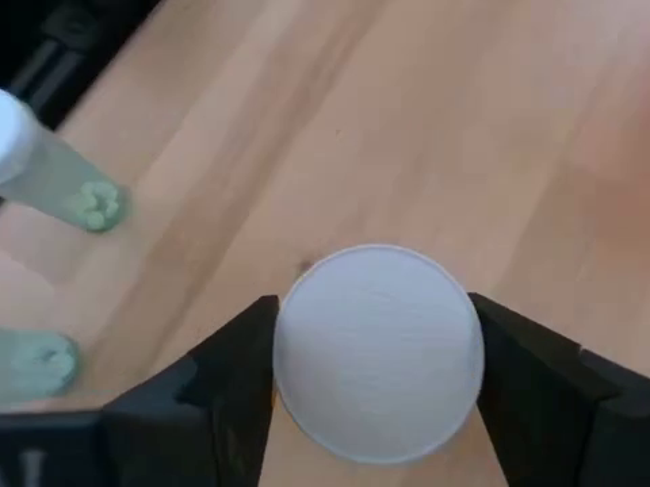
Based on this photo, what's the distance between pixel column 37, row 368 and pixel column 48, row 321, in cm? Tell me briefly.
distance from pixel column 37, row 368 to pixel column 48, row 321 is roughly 2.7 centimetres
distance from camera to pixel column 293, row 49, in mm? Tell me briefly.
Seen from the camera, pixel column 293, row 49 lies at a depth of 186 millimetres.
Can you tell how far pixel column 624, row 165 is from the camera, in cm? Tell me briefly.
The range from the camera to pixel column 624, row 165 is 16.4 centimetres.
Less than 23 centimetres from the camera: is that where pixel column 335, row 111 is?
Yes.
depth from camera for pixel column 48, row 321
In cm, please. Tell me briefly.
The z-distance from the camera to pixel column 48, row 321 is 16.4 centimetres.
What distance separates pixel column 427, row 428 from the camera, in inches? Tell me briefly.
The distance from the camera to pixel column 427, row 428 is 3.3 inches.
